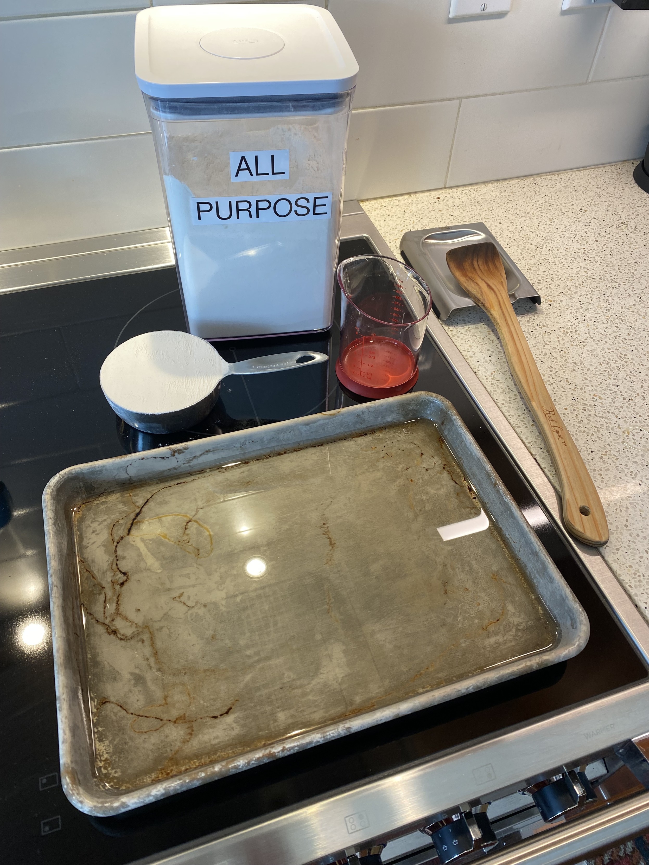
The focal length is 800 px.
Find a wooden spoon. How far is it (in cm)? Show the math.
Pixel: (532, 388)
Edge pixels: (467, 245), (600, 544)
Apparent span = √((600 − 467)² + (544 − 245)²) = 327 px
Physical span ≈ 26.6 cm
Distance from the camera = focal length × physical span ÷ apparent span = 800 × 26.6 ÷ 327 = 65.1 cm
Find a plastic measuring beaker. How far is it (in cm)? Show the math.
Pixel: (381, 324)
Edge pixels: (379, 397), (381, 255)
Apparent span = √((381 − 379)² + (397 − 255)²) = 142 px
Physical span ≈ 12.0 cm
Distance from the camera = focal length × physical span ÷ apparent span = 800 × 12.0 ÷ 142 = 67.6 cm
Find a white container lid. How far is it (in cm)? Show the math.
Pixel: (241, 51)
Edge pixels: (135, 49), (351, 53)
Apparent span = √((351 − 135)² + (53 − 49)²) = 216 px
Physical span ≈ 15.0 cm
Distance from the camera = focal length × physical span ÷ apparent span = 800 × 15.0 ÷ 216 = 55.6 cm
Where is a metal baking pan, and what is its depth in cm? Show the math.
Pixel: (286, 596)
Edge pixels: (56, 657), (528, 527)
Apparent span = √((528 − 56)² + (657 − 527)²) = 490 px
Physical span ≈ 32.6 cm
Distance from the camera = focal length × physical span ÷ apparent span = 800 × 32.6 ÷ 490 = 53.2 cm
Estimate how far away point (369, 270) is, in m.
0.692
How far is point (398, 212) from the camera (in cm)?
85.9
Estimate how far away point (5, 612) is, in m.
0.529
